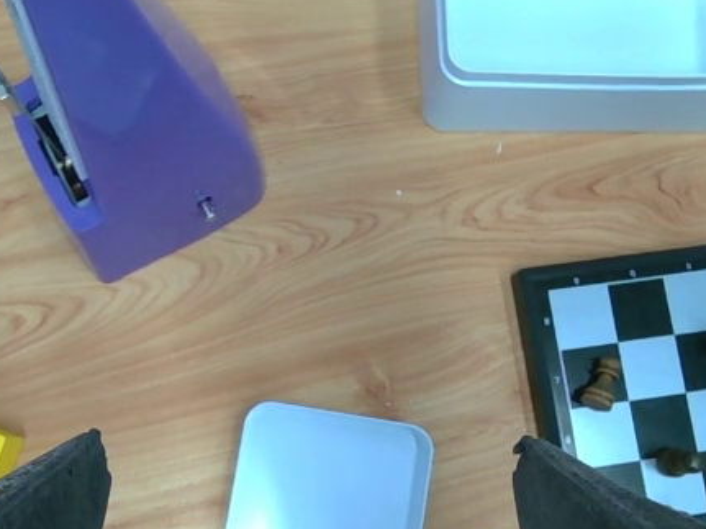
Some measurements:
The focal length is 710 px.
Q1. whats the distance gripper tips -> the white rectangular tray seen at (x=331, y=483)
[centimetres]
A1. 23.1 centimetres

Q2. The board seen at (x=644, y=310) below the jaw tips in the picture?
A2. No

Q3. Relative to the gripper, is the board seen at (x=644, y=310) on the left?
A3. No

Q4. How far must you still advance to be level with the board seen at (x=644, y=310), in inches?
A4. 7.2 inches

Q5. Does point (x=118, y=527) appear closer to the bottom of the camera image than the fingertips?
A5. Yes

